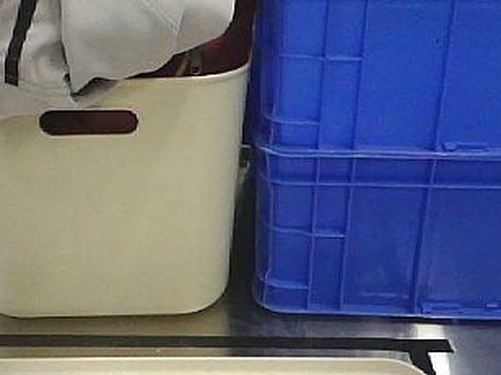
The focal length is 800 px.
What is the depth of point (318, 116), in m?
0.639
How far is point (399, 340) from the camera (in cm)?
70.6
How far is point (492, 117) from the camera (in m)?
0.640
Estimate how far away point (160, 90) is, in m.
0.617
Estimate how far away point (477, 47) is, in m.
0.618
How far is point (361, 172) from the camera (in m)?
0.660
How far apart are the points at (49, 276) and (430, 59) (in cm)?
36.2
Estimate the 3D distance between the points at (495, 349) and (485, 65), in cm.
24.8
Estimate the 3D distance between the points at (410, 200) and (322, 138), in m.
0.094
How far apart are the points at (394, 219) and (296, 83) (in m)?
0.148
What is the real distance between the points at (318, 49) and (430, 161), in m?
0.132
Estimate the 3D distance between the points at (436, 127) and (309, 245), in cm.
14.7
